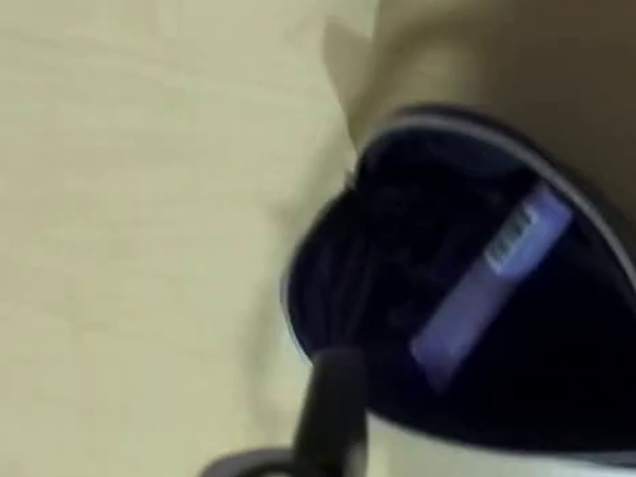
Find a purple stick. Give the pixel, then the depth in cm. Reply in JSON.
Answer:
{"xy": [490, 284], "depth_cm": 39.6}

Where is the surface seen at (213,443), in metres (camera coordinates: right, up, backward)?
(-0.054, -0.109, -0.540)

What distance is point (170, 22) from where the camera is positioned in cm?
46.5

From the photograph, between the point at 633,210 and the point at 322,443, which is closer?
the point at 322,443

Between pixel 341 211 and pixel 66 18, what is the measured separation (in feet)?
0.566

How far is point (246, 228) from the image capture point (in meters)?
0.488

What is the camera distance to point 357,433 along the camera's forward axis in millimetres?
135

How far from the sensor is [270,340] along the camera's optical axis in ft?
1.663

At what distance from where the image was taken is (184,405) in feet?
1.762

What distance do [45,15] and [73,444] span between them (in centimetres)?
23.1

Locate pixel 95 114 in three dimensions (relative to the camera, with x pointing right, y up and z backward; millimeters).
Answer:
(-102, 57, -493)

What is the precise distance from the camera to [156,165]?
0.491m

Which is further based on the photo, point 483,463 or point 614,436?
point 483,463

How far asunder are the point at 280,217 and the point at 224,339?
0.076 meters

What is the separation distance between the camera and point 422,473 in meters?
0.502

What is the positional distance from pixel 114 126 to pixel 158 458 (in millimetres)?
183

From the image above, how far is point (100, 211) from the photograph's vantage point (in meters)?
0.511

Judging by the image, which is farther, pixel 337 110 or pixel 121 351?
pixel 121 351
